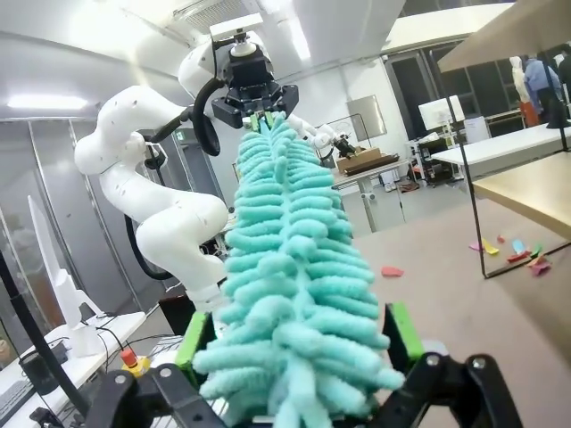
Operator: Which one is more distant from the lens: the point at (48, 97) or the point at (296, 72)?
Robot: The point at (296, 72)
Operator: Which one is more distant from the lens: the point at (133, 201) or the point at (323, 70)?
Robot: The point at (323, 70)
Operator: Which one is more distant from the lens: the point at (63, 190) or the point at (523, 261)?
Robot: The point at (63, 190)
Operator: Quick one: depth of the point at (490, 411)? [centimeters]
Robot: 7 cm
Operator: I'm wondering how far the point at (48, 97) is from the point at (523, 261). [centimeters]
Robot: 407 cm
